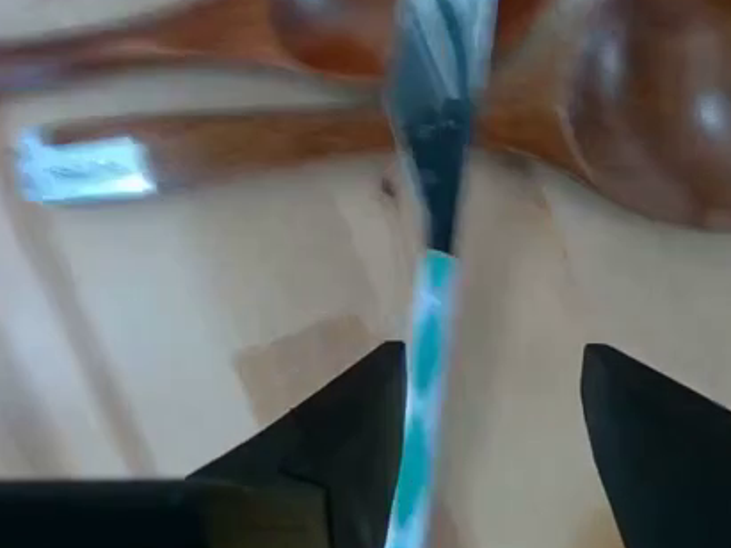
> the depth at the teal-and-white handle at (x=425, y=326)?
130 mm.
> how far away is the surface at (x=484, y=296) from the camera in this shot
136 mm.
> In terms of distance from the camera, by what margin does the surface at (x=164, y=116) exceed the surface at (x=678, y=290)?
22 mm.
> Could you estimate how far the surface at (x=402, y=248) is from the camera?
140 mm.
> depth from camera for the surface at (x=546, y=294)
132 mm.
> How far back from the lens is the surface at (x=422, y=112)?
115 mm.
